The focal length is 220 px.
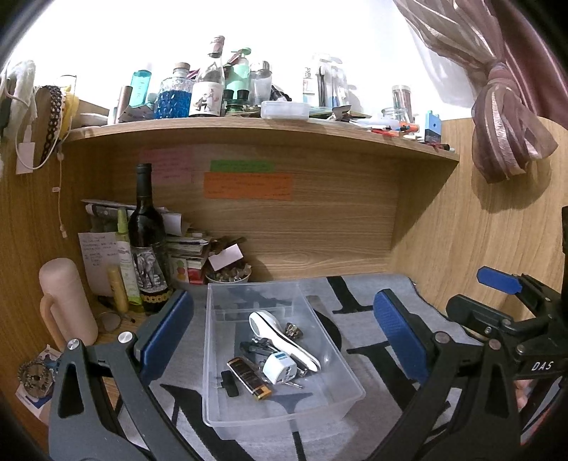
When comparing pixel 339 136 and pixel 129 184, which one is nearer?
pixel 339 136

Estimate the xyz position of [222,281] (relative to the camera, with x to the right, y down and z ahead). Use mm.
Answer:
(-134, 113, 450)

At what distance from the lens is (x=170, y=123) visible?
0.827 ft

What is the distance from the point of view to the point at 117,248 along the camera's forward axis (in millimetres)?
340

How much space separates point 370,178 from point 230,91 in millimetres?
411

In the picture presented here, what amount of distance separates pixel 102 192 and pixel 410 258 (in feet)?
2.65

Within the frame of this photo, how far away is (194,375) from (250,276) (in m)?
0.34

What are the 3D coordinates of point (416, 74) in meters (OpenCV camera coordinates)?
(0.411, -0.481, 0.456)

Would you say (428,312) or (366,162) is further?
(366,162)

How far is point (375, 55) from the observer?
46.5cm

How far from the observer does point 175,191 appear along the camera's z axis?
0.48 m

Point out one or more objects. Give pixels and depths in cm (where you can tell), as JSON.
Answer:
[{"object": "bottle", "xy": [146, 241], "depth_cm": 31.0}, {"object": "black-and-gold lighter", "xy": [249, 378], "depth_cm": 24.6}, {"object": "grey lettered mat", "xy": [373, 319]}, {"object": "bowl", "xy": [229, 277], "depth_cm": 45.5}, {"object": "white plug adapter", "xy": [280, 367], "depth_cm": 23.6}]

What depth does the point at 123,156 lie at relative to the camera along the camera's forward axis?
42.2cm

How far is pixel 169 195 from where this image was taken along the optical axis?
0.48 meters

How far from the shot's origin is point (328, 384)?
0.24m

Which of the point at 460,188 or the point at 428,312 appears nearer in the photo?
the point at 460,188

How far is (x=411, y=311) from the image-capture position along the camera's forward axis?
1.359 ft

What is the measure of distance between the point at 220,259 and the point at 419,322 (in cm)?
43.7
